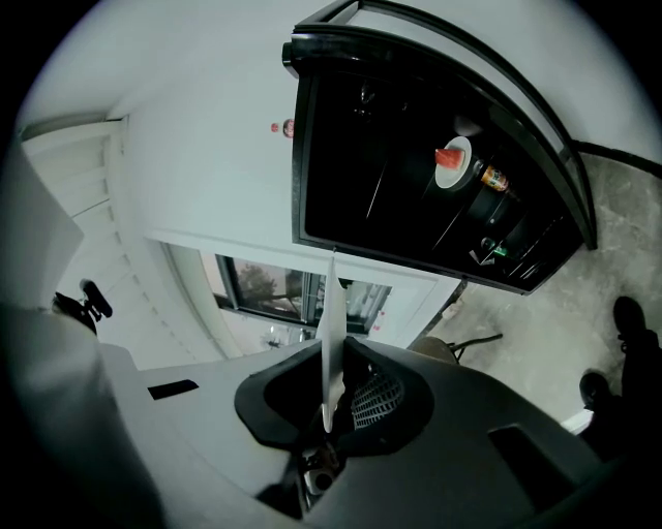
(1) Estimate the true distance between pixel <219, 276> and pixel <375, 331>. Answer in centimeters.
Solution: Roughly 156.1cm
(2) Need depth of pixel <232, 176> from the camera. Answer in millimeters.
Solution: Roughly 604mm
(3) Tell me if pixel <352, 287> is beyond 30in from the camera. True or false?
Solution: True
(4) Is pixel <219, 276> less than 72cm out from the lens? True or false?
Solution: False
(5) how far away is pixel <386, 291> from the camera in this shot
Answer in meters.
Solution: Roughly 1.260m
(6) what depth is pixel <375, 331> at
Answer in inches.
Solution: Roughly 52.5in
